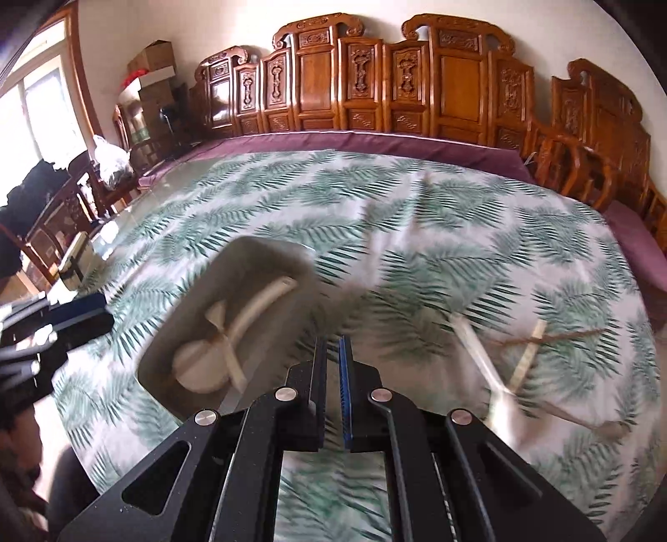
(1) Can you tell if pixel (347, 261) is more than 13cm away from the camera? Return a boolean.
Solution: True
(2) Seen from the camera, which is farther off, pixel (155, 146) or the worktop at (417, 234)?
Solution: Pixel (155, 146)
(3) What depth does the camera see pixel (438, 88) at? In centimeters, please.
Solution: ~81.6cm
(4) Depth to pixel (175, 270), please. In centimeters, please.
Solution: ~35.8cm
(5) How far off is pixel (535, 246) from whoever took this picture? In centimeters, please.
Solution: ~30.3cm
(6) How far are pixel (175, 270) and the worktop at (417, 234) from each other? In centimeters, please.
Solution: ~37.4cm
